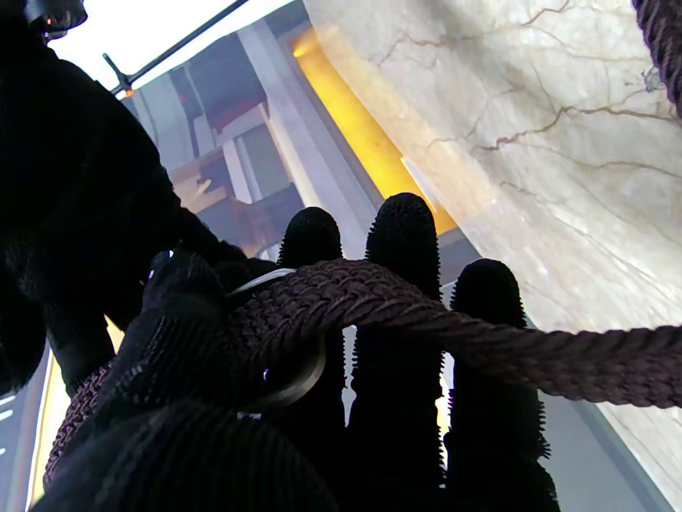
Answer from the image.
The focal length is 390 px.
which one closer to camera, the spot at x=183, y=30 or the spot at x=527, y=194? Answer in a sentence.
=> That's the spot at x=527, y=194.
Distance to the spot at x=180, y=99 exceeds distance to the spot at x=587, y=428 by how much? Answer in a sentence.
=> The spot at x=180, y=99 sits 51.2 cm further back.
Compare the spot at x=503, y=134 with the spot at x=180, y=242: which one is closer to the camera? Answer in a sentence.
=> The spot at x=180, y=242 is in front.
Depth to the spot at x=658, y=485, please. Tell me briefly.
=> 34.2 cm or so.
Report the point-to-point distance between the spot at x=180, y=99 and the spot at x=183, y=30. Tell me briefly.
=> Around 15.5 cm.
